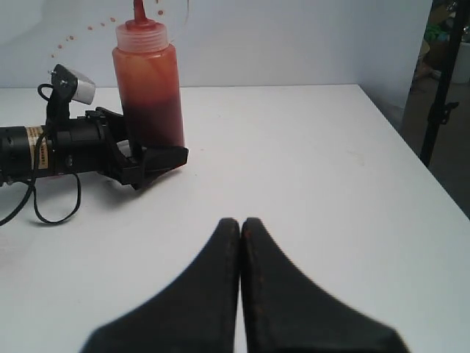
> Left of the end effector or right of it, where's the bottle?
Left.
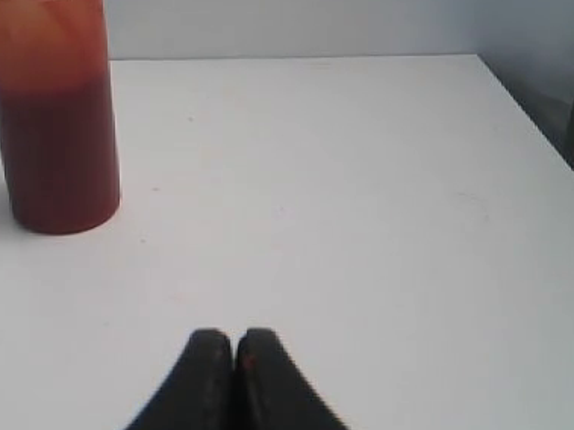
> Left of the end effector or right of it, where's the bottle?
Left.
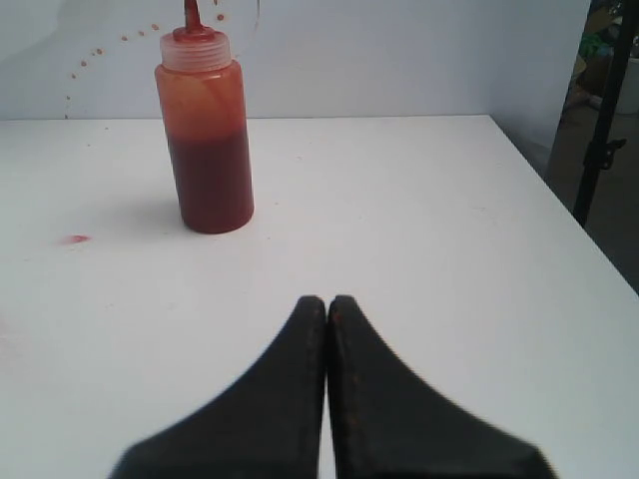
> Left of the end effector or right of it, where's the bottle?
Left.
